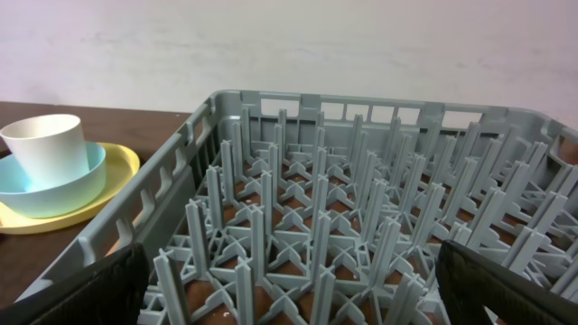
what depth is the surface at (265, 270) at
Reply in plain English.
About 27.0 cm from the camera.
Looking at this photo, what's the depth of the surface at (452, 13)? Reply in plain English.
Estimated at 50.0 cm.
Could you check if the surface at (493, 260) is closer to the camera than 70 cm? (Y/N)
Y
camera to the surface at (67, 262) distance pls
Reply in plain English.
17.5 cm, roughly.
